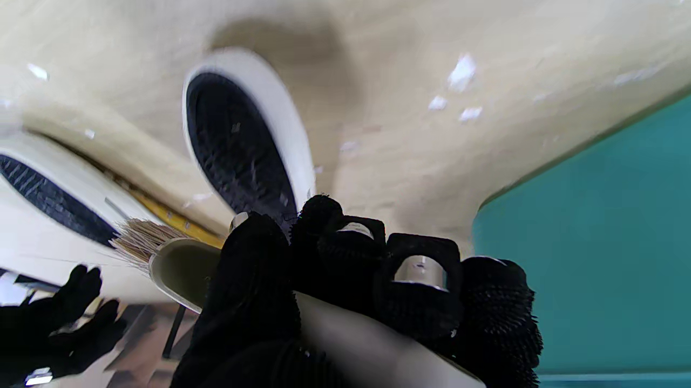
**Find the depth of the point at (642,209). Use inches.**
6.5 inches

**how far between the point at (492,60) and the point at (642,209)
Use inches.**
4.8 inches

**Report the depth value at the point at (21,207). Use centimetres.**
40.1 centimetres

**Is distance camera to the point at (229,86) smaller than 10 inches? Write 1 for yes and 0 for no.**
1

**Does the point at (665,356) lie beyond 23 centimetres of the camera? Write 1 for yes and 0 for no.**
0

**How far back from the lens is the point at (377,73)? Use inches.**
7.1 inches

